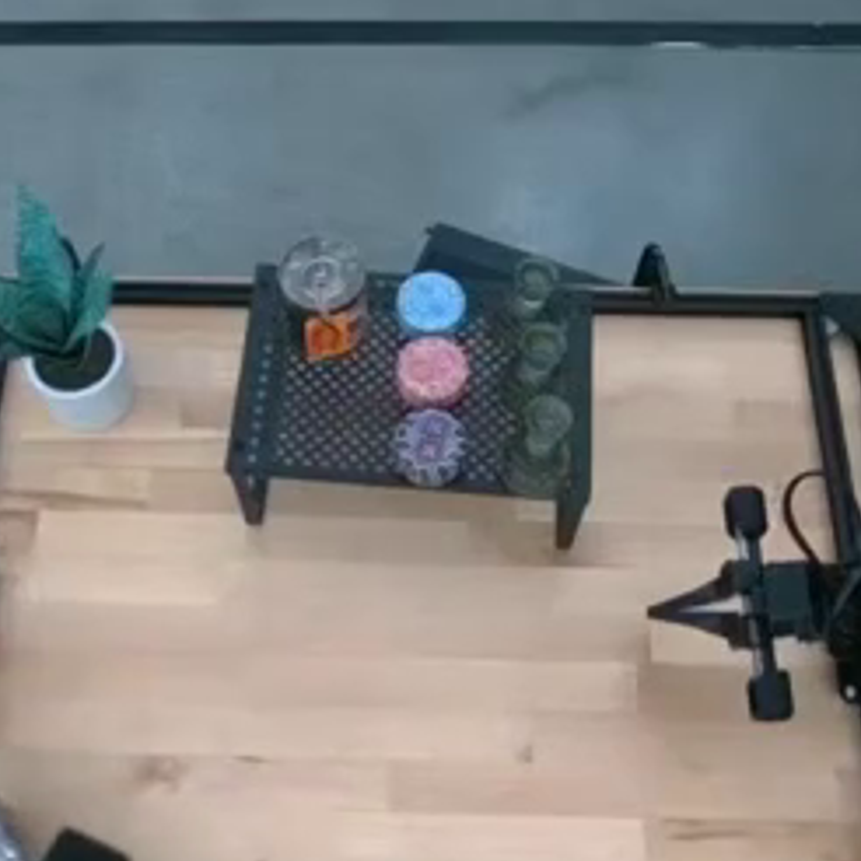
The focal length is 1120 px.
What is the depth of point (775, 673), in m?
0.864
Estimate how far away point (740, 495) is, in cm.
89.9
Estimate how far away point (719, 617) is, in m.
0.896
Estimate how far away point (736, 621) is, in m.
0.881
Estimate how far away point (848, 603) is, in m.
0.867
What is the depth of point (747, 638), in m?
0.889
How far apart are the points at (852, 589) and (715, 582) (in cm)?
10.2
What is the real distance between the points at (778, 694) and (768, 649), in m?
0.038
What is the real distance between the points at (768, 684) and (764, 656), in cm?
3.0
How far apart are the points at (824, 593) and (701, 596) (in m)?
0.093
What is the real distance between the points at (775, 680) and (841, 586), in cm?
9.1
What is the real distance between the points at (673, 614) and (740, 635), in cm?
5.7
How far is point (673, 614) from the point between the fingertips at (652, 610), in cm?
1.9
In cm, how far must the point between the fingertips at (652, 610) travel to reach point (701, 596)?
4.2
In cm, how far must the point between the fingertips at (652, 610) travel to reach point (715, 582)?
5.7
